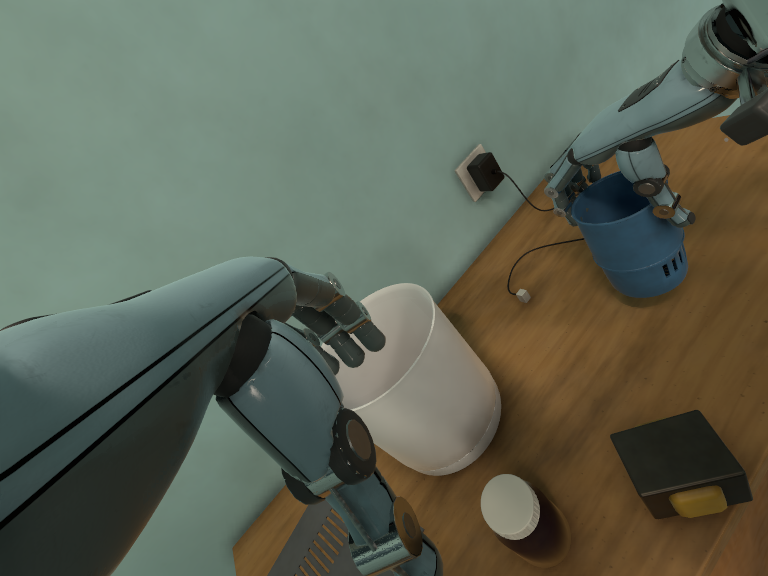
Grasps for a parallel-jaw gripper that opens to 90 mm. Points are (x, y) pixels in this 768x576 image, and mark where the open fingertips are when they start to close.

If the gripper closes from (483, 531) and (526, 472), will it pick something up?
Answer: Yes

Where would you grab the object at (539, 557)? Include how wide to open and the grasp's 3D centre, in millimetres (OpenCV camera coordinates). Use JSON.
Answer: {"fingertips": [[497, 554], [544, 479]], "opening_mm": 85, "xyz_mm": [138, 228, 364]}

